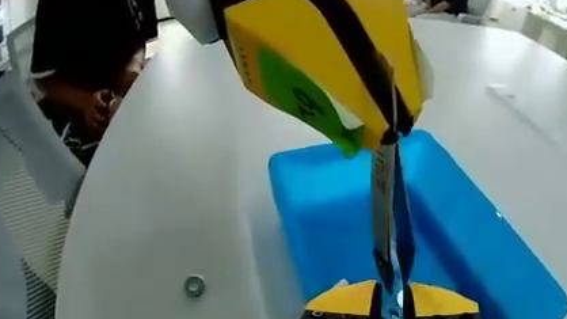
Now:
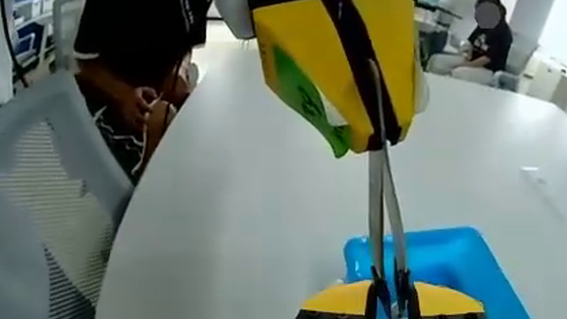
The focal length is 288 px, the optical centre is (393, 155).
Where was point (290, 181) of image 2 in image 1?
[231, 129]
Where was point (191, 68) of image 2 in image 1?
[146, 62]
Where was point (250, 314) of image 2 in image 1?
[187, 269]
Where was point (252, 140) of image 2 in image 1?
[195, 101]
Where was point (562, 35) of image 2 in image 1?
out of view
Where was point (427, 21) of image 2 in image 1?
out of view
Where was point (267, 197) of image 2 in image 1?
[207, 148]
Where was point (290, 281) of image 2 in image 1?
[228, 227]
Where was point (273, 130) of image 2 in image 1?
[215, 89]
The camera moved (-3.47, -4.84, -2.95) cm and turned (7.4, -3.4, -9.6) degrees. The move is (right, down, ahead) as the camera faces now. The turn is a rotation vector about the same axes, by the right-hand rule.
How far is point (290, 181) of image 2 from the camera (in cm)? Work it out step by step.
Same point in image 1: (231, 129)
Lens distortion: too large to triangulate
Estimated depth ≈ 31.1 cm
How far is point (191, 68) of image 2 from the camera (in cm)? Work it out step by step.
Same point in image 1: (146, 62)
Lens distortion: too large to triangulate
Estimated depth ≈ 77.7 cm
